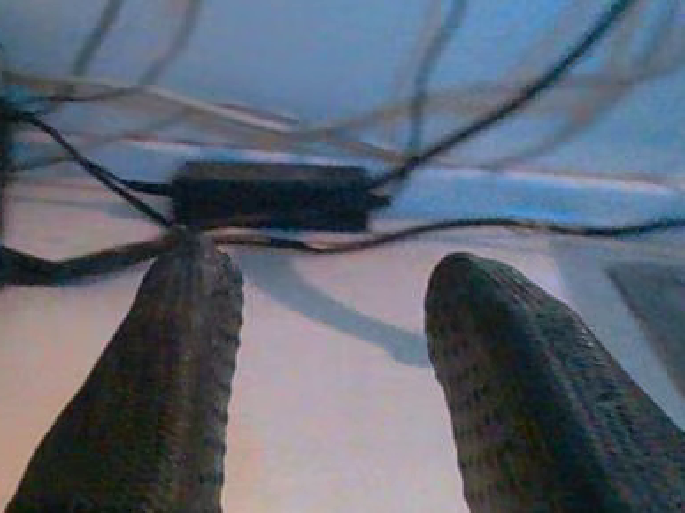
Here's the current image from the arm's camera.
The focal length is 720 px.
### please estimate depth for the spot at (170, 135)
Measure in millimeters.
approx. 522 mm

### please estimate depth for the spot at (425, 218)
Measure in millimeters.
approx. 509 mm

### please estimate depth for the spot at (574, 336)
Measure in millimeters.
approx. 79 mm

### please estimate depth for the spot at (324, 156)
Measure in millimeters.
approx. 513 mm

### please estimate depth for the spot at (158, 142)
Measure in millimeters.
approx. 524 mm

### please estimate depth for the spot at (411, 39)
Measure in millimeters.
approx. 474 mm

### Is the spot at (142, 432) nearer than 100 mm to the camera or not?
yep

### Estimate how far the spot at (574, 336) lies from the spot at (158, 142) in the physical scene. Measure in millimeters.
approx. 484 mm

